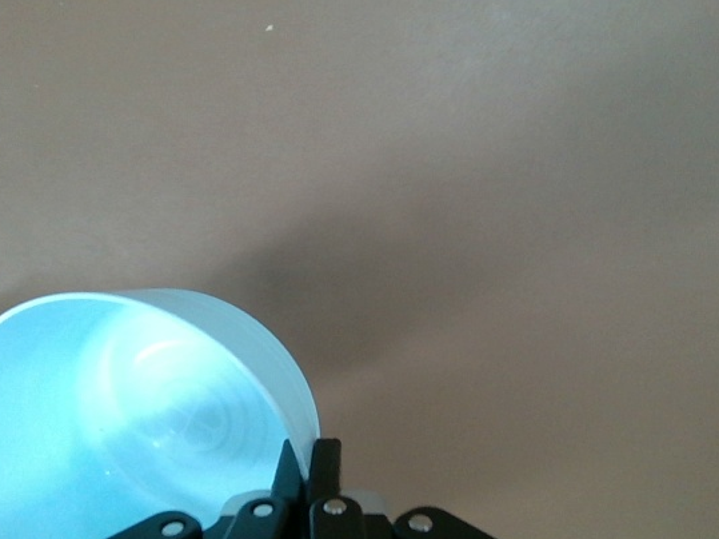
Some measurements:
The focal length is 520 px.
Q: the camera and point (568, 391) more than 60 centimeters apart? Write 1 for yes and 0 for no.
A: 0
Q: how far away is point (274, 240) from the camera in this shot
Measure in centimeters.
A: roughly 43.2 centimeters
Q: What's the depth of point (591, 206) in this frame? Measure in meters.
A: roughly 0.387 meters
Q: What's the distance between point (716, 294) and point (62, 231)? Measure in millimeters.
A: roughly 547 millimeters
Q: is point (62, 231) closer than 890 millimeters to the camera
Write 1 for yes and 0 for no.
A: 1
